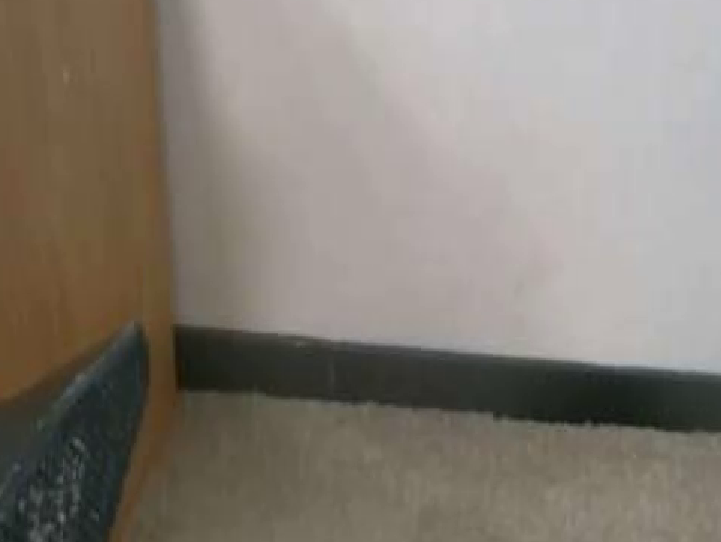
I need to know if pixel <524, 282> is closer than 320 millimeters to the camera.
No.
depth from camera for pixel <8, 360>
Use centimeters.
43.0 centimeters.
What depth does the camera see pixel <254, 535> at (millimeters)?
636 millimeters.
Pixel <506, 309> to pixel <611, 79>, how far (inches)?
7.5 inches.
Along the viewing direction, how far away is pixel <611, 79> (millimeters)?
639 millimeters.
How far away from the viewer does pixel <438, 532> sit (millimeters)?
652 millimeters.
